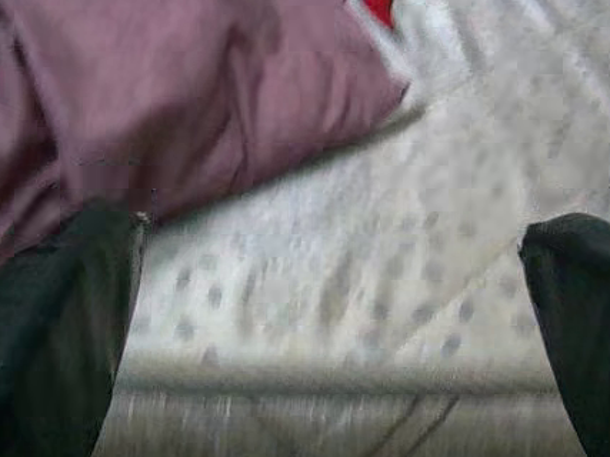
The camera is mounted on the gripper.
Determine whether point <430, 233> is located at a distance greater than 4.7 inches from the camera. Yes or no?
Yes.
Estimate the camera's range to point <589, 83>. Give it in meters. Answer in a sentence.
Looking through the camera, point <589, 83> is about 0.357 meters away.
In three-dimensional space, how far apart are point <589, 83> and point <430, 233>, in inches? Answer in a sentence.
Between point <589, 83> and point <430, 233>, the distance is 7.2 inches.
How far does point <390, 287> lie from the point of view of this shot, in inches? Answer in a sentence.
Point <390, 287> appears at a camera distance of 9.0 inches.
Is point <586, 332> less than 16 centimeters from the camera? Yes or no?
Yes.
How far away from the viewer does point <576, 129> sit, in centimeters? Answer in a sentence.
Point <576, 129> is at a depth of 31.8 centimeters.
